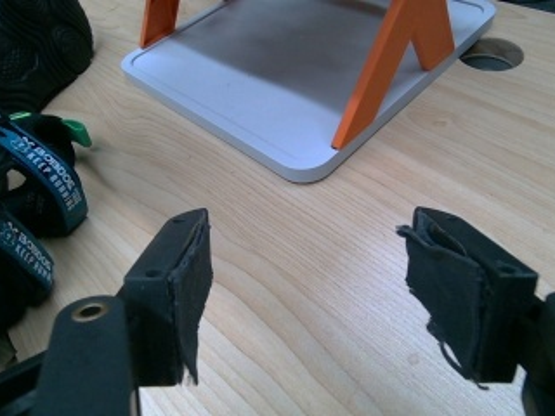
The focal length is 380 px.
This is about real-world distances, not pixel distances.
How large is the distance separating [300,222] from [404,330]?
0.272 ft

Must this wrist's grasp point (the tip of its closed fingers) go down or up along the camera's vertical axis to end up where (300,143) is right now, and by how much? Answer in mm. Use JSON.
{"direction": "up", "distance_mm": 50}

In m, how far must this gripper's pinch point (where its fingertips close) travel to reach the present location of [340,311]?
0.094

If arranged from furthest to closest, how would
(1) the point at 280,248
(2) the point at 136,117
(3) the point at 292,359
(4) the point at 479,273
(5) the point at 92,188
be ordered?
(2) the point at 136,117 → (5) the point at 92,188 → (1) the point at 280,248 → (3) the point at 292,359 → (4) the point at 479,273

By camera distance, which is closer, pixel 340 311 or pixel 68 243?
pixel 340 311

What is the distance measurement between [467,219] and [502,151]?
0.062 meters

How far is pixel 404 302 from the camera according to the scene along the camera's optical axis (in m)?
0.190

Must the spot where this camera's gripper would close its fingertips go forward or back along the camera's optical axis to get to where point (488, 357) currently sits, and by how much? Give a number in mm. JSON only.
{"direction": "back", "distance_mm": 39}

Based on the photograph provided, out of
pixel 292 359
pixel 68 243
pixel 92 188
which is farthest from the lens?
pixel 92 188

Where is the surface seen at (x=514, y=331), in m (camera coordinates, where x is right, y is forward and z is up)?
(0.045, 0.071, -0.024)

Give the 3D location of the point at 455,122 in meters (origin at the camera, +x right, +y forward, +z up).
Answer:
(0.124, 0.262, 0.060)

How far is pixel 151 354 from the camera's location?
72mm

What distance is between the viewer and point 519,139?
24.5 cm

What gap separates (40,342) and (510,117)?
12.75 inches

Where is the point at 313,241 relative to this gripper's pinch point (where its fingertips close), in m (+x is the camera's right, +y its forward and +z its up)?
(0.011, 0.106, -0.013)

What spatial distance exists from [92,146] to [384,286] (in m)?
0.243

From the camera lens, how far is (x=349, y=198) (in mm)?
234

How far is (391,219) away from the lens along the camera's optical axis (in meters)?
0.221

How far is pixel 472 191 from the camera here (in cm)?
22.5

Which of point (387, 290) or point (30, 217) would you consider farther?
point (30, 217)

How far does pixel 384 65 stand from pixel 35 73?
29.3 centimetres

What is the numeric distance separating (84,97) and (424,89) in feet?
0.960

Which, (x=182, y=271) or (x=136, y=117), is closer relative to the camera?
(x=182, y=271)

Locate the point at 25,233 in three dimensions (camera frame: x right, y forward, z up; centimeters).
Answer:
(-13.1, 19.5, -1.3)

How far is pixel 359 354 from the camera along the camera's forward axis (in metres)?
0.177

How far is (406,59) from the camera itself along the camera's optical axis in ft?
0.959

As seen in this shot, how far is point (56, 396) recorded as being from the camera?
0.162ft
